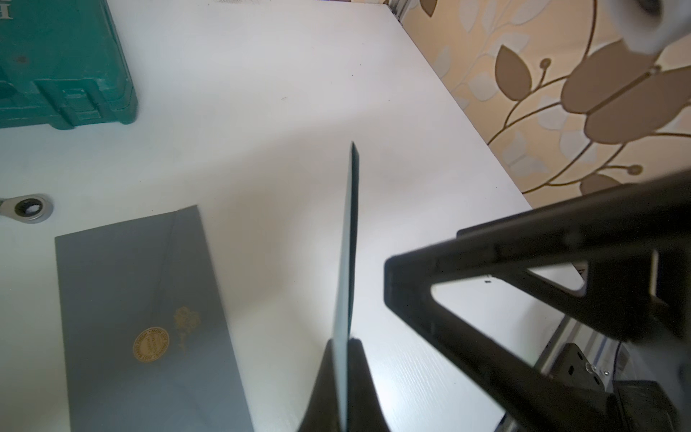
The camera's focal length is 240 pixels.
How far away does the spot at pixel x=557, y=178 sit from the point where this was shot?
48.6 centimetres
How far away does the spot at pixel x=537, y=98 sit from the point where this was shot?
47.4 centimetres
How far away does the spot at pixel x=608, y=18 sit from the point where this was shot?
37.4 centimetres
